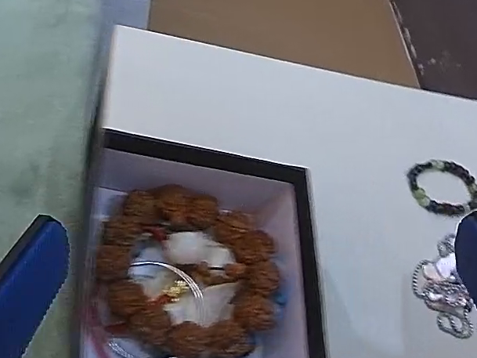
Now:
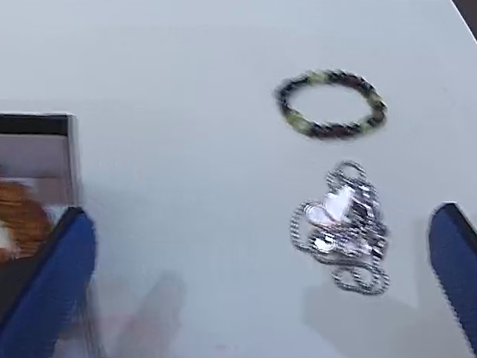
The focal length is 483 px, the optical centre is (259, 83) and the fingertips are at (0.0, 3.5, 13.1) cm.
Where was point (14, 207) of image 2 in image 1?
[241, 235]
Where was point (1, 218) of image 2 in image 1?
[223, 241]
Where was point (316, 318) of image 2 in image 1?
[425, 351]
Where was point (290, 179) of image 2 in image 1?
[413, 241]
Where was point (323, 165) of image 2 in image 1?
[436, 234]
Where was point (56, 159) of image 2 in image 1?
[267, 200]
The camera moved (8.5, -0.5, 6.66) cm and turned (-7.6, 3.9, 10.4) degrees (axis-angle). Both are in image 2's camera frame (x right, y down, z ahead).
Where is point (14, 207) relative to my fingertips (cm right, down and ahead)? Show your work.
Match in image 1: (241, 235)
Lens distortion: too large to triangulate
Estimated depth ≈ 17.1 cm
Right of the camera ≈ -9.8 cm
Down from the camera ≈ 5.0 cm
Offset = (right, down, depth) − fingertips = (-9.8, 5.0, 17.1) − (0.0, 3.5, 13.1) = (-9.8, 1.5, 4.0) cm
Between the fingers? no
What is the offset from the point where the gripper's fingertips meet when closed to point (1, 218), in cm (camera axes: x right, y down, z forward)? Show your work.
Match in image 1: (223, 241)
Lens distortion: too large to triangulate
Estimated depth ≈ 17.0 cm
Right of the camera ≈ -10.4 cm
Down from the camera ≈ 5.4 cm
Offset = (right, down, depth) − fingertips = (-10.4, 5.4, 17.0) − (0.0, 3.5, 13.1) = (-10.4, 1.9, 3.9) cm
Between the fingers? no
